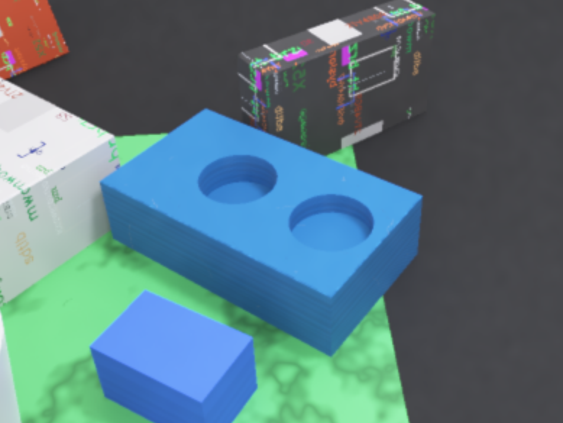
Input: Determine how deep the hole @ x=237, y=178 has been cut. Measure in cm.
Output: 1.6 centimetres
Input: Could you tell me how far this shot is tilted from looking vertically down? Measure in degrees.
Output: 49°
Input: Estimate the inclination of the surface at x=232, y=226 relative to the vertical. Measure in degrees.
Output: 90°
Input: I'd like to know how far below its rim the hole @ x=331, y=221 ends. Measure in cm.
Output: 1.0 centimetres
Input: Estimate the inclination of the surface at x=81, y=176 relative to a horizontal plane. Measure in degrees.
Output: 90°
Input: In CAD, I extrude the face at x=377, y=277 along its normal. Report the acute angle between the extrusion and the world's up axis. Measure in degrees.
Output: 90°
